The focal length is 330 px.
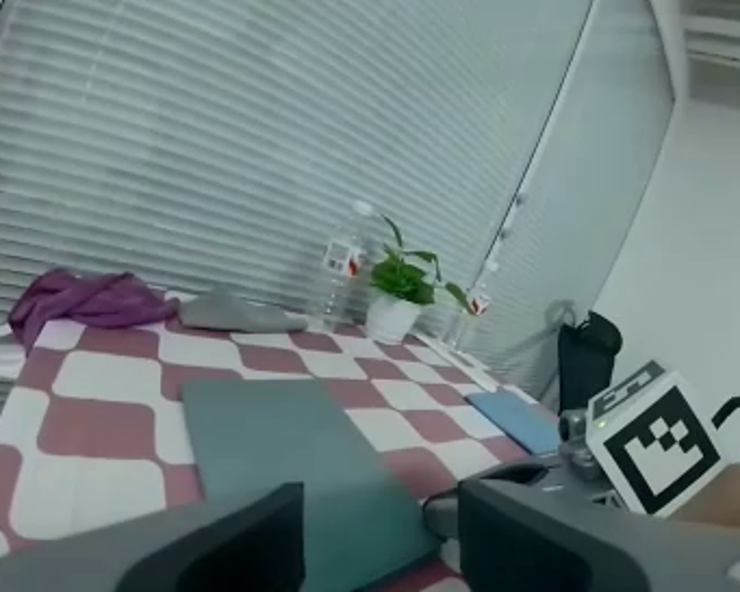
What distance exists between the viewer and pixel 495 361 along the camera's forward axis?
47.09 inches

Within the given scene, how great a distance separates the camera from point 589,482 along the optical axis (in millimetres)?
155

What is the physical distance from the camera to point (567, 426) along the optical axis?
0.648 ft

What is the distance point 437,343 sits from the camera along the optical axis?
77.3cm

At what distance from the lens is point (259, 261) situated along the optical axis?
0.578 metres

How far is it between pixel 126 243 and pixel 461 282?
0.771m

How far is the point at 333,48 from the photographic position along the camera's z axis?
1.617 ft

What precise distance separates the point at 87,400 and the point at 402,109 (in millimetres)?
662

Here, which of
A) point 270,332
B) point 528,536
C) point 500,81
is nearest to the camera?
point 528,536

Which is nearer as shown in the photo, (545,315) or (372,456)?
(372,456)

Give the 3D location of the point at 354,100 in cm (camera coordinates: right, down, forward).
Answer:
(-2.9, -35.2, 55.1)

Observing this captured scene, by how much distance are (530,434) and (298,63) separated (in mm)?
702

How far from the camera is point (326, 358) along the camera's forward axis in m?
0.469

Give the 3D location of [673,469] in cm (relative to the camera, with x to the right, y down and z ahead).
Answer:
(15.9, 8.7, 11.7)

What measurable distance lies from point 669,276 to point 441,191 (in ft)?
4.902

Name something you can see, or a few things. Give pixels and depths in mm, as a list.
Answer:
- slab (298, 467): 230 mm

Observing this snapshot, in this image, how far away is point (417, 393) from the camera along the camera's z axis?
1.535ft

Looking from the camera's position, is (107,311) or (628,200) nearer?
(107,311)
